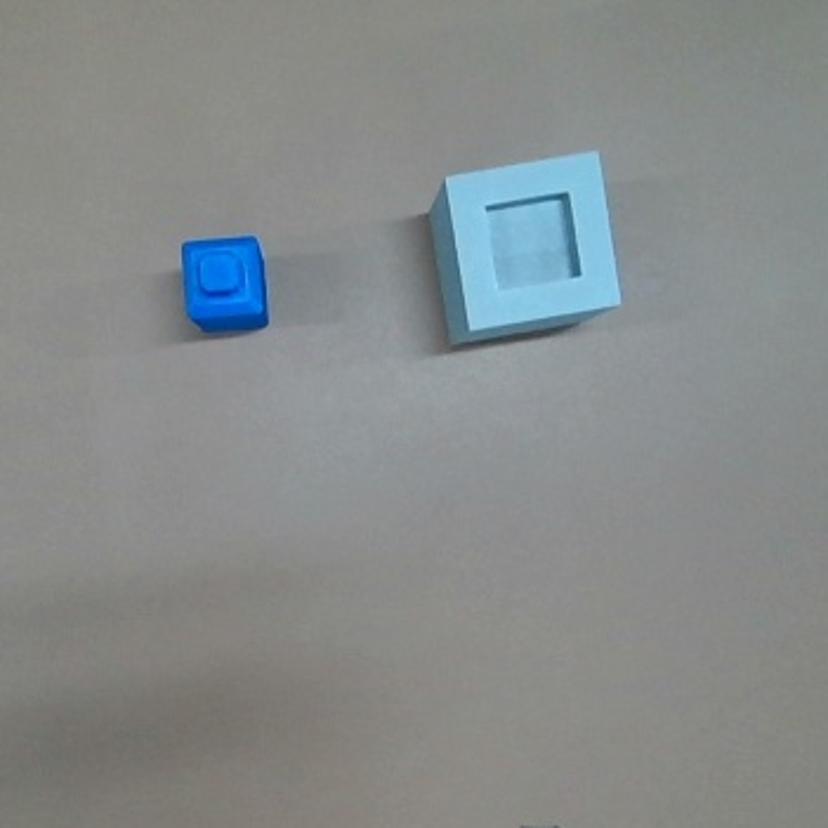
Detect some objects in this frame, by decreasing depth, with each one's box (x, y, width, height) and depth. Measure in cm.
light blue box: [429, 151, 191, 193]; 53.7 cm
small blue cube: [182, 236, 87, 97]; 53.2 cm

